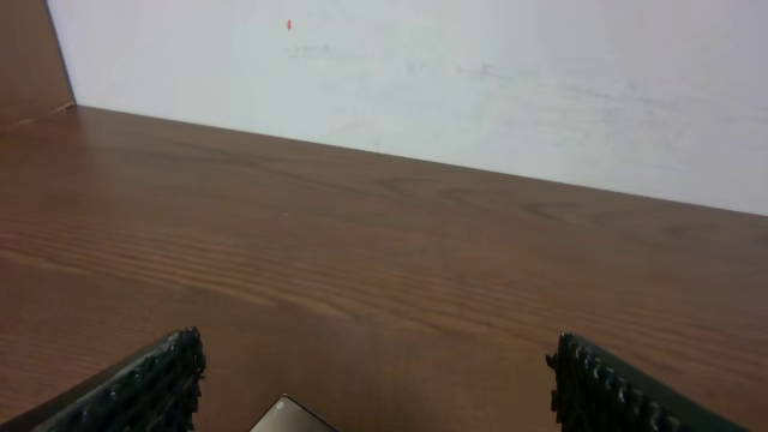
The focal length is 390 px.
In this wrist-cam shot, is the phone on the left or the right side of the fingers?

left

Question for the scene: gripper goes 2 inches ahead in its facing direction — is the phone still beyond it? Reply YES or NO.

YES.

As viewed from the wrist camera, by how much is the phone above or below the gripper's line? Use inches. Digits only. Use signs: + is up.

-5.6

